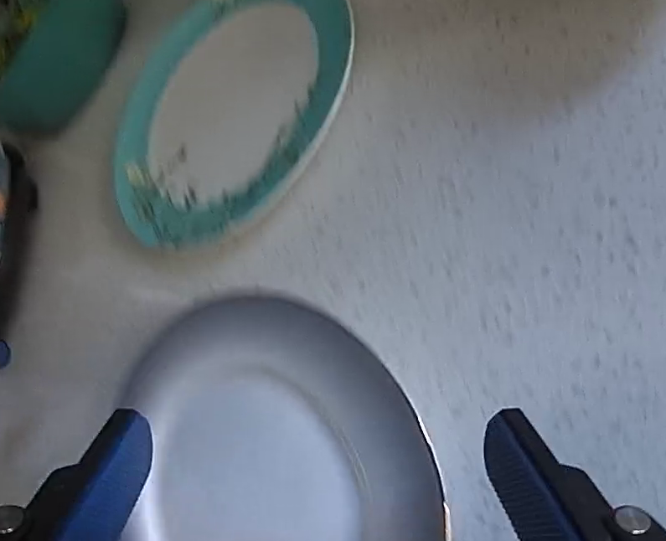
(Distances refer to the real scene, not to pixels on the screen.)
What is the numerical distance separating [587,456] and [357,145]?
15.8cm

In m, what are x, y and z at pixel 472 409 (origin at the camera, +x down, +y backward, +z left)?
(0.049, -0.172, -0.049)

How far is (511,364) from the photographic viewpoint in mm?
168

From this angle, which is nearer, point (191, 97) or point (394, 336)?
point (394, 336)

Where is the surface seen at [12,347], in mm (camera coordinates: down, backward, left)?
(70, -399, 290)

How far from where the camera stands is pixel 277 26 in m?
0.280

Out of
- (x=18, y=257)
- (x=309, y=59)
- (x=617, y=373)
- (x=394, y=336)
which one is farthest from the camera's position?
(x=18, y=257)

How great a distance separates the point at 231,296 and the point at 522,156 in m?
0.146

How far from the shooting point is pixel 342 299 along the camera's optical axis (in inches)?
8.37

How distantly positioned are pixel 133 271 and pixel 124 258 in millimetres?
17

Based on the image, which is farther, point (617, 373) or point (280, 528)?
point (280, 528)

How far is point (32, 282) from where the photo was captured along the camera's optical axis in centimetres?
40.1

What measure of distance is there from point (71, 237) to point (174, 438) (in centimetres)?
20.7

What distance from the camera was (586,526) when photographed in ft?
0.225

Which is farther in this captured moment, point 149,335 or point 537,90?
point 149,335

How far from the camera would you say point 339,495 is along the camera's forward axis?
0.194 m

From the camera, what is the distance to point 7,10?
48.2 cm

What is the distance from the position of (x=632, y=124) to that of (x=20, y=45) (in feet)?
1.386

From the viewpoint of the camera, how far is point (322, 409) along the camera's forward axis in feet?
0.676

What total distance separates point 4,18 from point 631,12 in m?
0.580

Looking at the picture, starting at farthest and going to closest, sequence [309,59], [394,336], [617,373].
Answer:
[309,59] > [394,336] > [617,373]

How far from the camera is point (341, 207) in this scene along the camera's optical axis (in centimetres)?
22.2

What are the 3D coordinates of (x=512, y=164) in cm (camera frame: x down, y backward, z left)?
(-4.0, -18.2, -6.7)
